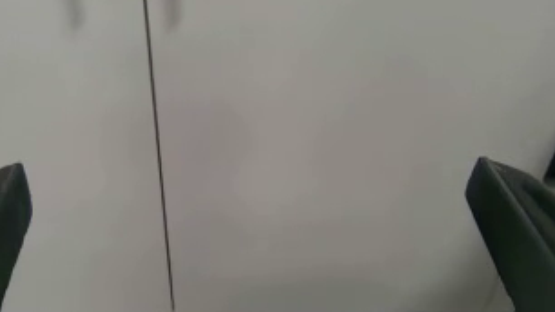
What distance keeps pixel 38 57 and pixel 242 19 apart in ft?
0.596

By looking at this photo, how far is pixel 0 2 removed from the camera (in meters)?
0.485

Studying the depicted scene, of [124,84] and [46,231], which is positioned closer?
[124,84]

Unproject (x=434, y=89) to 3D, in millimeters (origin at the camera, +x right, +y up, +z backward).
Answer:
(145, 61, -592)

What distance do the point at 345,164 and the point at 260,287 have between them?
8.01 inches

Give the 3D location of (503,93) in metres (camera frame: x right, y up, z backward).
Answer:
(0.211, 0.058, -0.604)

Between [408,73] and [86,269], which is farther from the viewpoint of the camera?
[86,269]

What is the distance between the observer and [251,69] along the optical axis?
55.2cm

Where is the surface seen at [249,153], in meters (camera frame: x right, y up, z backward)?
(-0.031, 0.002, -0.607)

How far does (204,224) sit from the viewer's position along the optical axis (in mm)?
655

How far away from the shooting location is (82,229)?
0.638 m

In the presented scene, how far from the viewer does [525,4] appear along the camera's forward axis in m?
0.553

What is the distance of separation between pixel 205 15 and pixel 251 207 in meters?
0.223

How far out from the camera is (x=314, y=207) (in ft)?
2.173

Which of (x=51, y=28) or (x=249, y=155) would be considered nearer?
(x=51, y=28)

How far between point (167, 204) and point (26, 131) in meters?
0.163

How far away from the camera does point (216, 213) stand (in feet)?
2.127

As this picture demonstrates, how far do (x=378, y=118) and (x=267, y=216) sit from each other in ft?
0.525

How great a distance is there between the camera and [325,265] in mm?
718

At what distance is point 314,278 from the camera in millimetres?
731

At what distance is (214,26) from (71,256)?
32.0cm
